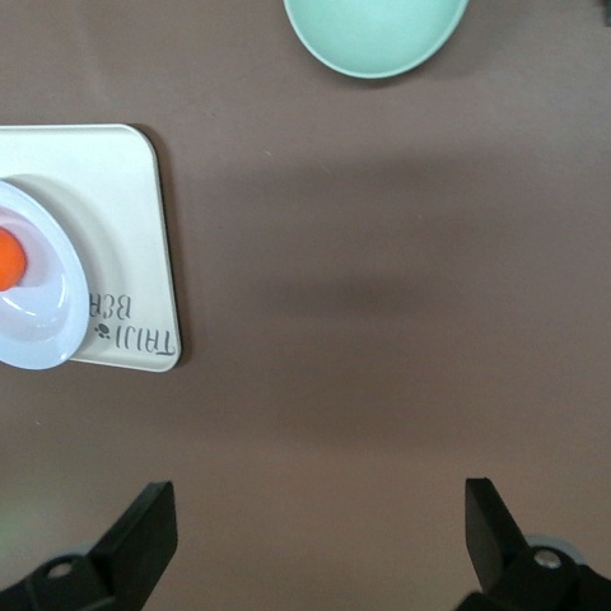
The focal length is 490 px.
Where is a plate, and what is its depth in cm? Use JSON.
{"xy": [367, 38], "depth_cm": 38.6}
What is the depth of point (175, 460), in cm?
61.1
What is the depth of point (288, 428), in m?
0.55
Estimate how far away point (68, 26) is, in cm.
46.3
